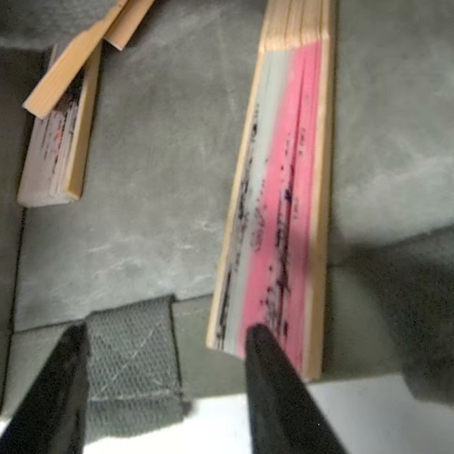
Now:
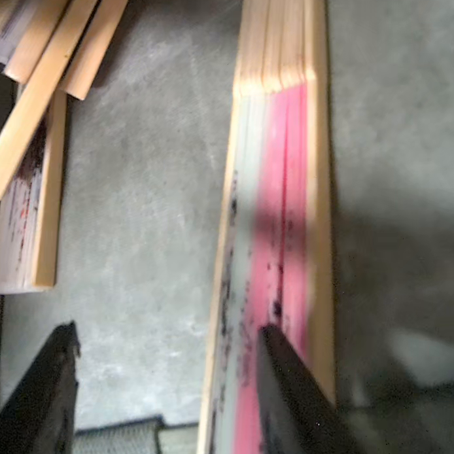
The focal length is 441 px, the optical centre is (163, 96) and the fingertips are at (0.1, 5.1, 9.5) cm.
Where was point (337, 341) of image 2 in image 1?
[331, 220]
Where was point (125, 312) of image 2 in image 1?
[146, 216]
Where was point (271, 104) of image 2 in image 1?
[291, 56]
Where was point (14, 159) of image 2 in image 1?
[64, 85]
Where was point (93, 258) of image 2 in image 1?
[120, 175]
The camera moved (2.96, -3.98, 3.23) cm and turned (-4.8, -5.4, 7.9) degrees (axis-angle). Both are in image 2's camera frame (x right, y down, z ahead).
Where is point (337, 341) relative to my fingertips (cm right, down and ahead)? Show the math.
Same point in image 1: (331, 220)
Lens distortion: small
Without the rotation = (331, 220) rotated by (4.8, 5.4, -7.9) degrees = (390, 158)
Disparity in y = 158 − 341 = -183 px
Pixels from centre = 158 − 96 = 62 px
Depth = (focal length × move down − pixels from centre × move ahead) / disparity = (441 × (-3.98) − 62 × 3.23) / (-183) = (-1755.18 − 200.26) / (-183) = -1955.44 / (-183) = 10.7 cm
Right of the camera ≈ 4.2 cm
Down from the camera ≈ 5.6 cm
From the fingertips = (right, down, depth) − fingertips = (4.2, 5.6, 10.7) − (0.1, 5.1, 9.5) = (4.1, 0.5, 1.2) cm
Between the fingers? maybe
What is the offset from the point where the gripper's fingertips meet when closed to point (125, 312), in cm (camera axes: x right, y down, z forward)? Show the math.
Same point in image 1: (146, 216)
Lens distortion: small
Without the rotation = (146, 216) rotated by (4.8, 5.4, -7.9) degrees = (201, 176)
Disparity in y = 176 − 312 = -136 px
Pixels from centre = 176 − 96 = 80 px
Depth = (focal length × move down − pixels from centre × move ahead) / disparity = (441 × (-3.98) − 80 × 3.23) / (-136) = (-1755.18 − 258.4) / (-136) = -2013.58 / (-136) = 14.8 cm
Right of the camera ≈ -1.3 cm
Down from the camera ≈ 6.8 cm
From the fingertips = (right, down, depth) − fingertips = (-1.3, 6.8, 14.8) − (0.1, 5.1, 9.5) = (-1.4, 1.7, 5.3) cm
Between the fingers? no
